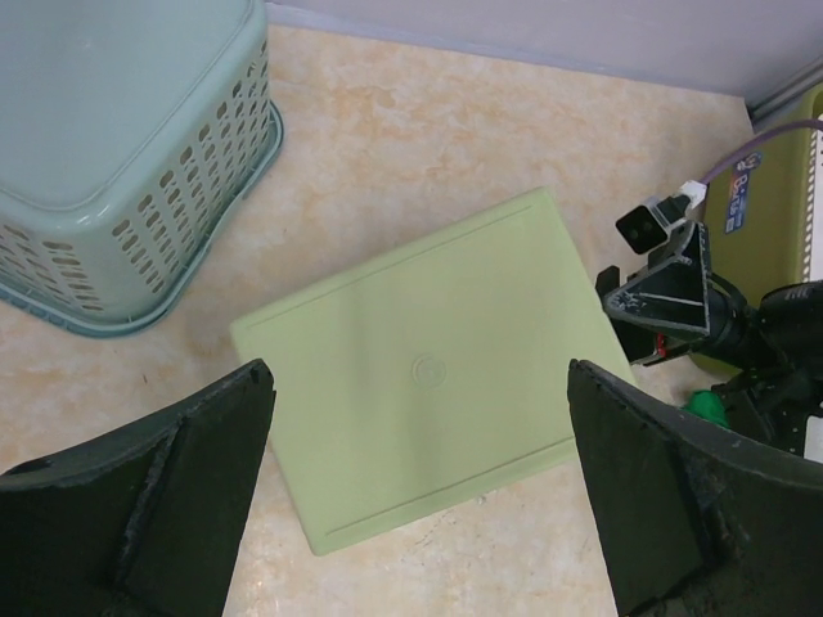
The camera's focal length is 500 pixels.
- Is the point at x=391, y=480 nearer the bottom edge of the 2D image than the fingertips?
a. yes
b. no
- a
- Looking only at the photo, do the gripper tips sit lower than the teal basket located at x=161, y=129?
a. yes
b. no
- a
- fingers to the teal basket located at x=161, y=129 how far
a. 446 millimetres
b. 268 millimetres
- b
